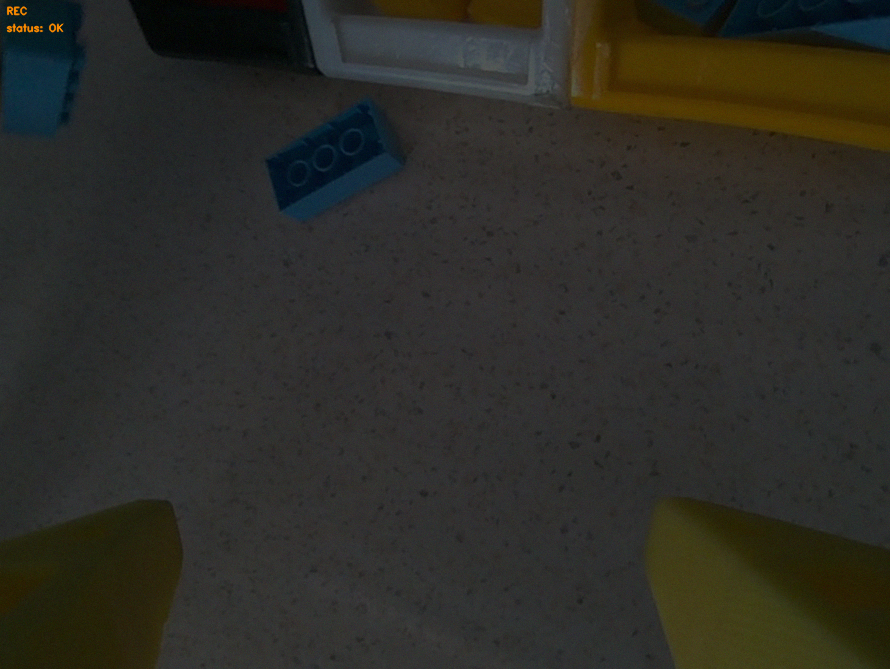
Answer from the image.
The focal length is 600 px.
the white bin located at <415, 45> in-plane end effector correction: right 0.003 metres, up 0.059 metres
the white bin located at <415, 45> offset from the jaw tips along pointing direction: 0.208 metres
